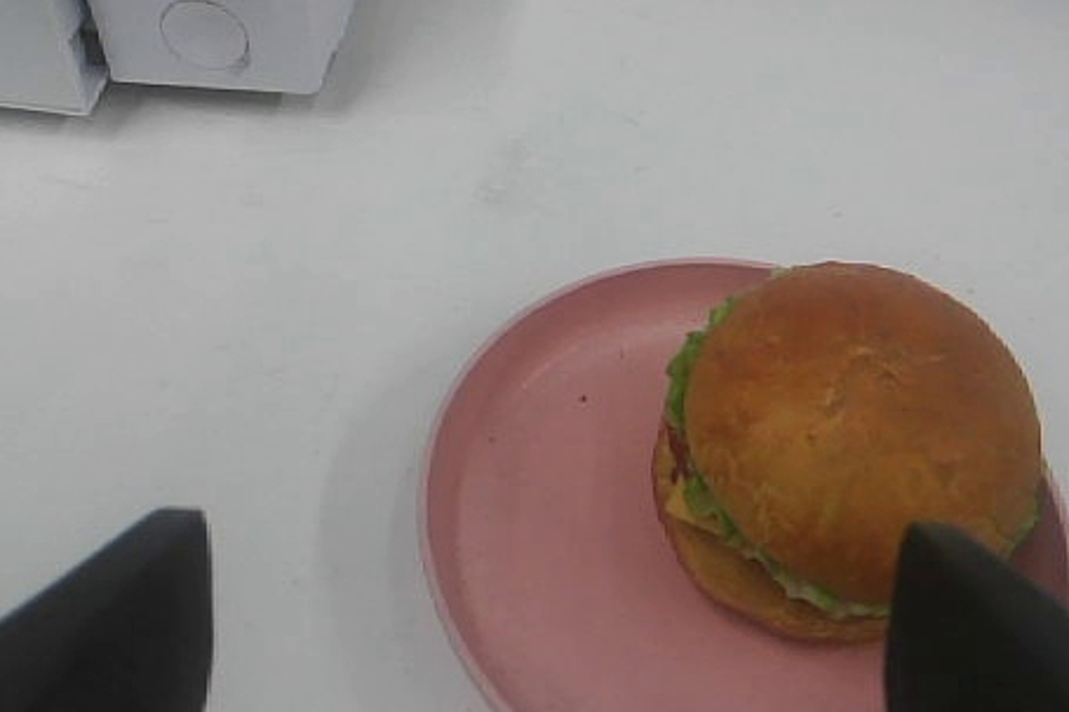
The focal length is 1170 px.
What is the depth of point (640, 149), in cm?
52.6
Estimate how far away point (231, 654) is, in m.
0.364
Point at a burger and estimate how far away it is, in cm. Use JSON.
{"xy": [856, 431], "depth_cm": 31.2}
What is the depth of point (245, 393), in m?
0.430
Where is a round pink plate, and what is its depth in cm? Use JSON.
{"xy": [539, 572], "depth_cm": 37.9}
